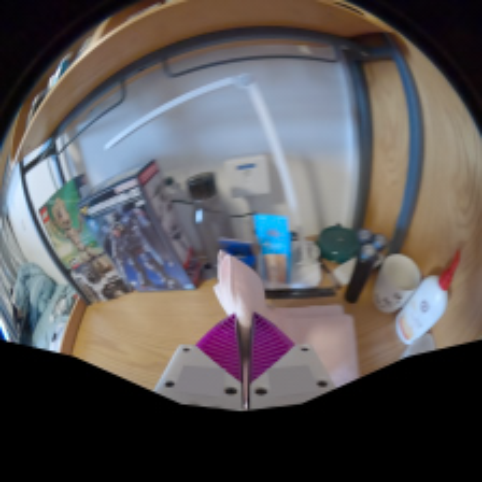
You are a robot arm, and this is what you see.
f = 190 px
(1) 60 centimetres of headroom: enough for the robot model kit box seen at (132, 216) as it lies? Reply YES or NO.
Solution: YES
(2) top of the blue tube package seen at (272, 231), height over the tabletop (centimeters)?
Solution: ~18 centimetres
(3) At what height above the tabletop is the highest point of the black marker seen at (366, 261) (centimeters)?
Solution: ~15 centimetres
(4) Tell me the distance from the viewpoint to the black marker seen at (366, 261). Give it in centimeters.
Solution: ~26 centimetres
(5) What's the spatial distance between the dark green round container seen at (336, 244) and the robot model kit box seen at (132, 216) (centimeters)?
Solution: ~46 centimetres
